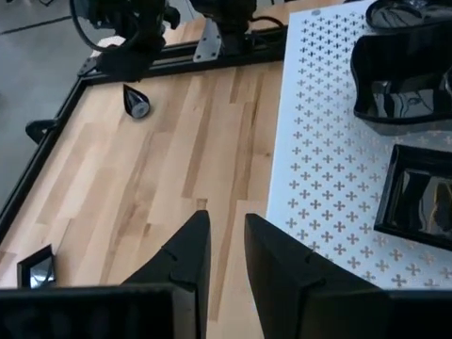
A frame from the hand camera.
### From the tips of the fingers, how far forward along the approach axis is the glossy dark teardrop plate seen at (426, 71), in cm? Format: JSON
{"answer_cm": 15.7}

### alignment move for the glossy dark teardrop plate seen at (426, 71), in cm? Format: JSON Positive means left and up.
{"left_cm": -16.8, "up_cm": 4.9}

